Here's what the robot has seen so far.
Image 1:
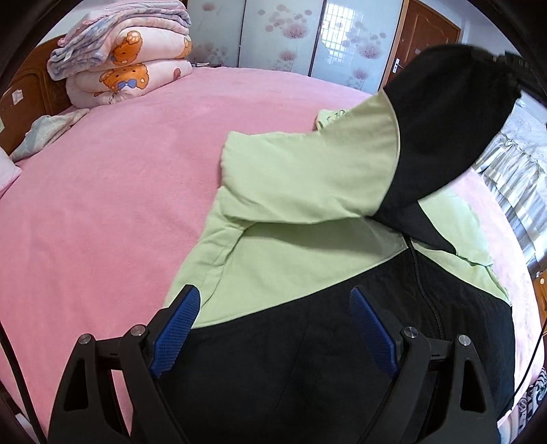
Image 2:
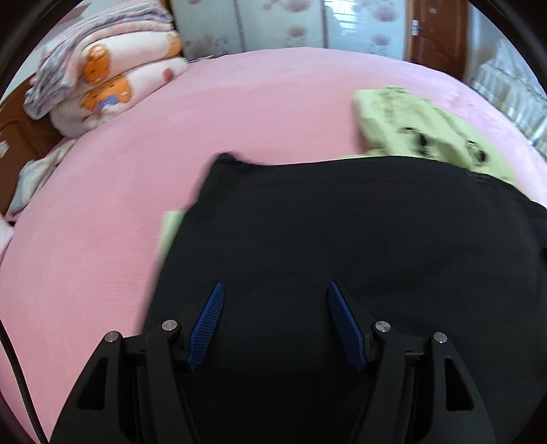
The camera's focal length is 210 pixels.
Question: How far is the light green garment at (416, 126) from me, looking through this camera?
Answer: 7.5 inches.

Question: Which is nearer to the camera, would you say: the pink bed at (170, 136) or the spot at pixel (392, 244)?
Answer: The spot at pixel (392, 244).

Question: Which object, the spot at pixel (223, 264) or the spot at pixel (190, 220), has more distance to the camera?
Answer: The spot at pixel (190, 220).

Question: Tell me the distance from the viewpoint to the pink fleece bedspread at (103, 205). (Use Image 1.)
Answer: 9.1 inches.

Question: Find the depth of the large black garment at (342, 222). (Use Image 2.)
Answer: 5.1 inches.

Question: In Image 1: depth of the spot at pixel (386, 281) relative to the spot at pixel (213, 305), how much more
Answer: 1.4 inches.

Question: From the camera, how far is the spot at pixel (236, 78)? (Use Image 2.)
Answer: 18.7 inches.

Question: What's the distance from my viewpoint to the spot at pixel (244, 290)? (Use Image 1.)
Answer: 7.4 inches.

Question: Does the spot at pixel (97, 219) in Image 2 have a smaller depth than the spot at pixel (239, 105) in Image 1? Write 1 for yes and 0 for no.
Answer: 1

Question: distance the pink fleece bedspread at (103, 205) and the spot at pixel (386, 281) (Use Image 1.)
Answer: 15.2 inches.

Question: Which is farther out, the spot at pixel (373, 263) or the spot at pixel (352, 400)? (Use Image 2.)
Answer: The spot at pixel (373, 263).

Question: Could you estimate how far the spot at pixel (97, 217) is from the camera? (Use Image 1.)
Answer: 8.5 inches.

